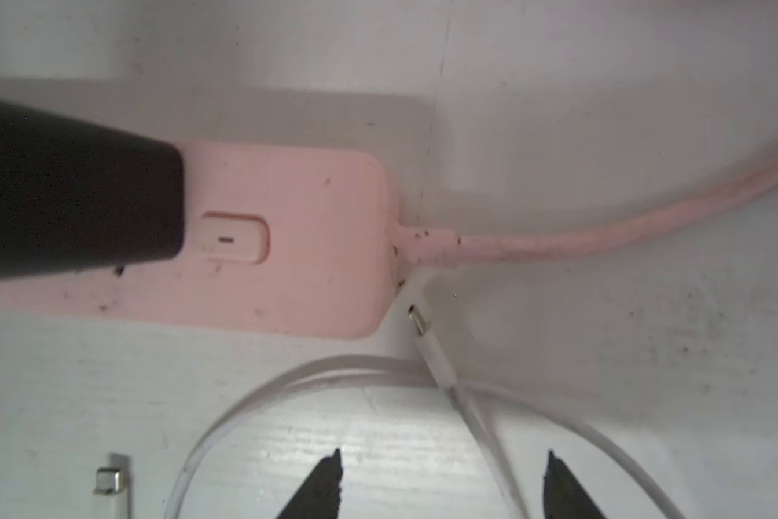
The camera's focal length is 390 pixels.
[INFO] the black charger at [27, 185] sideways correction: 6.4 centimeters left
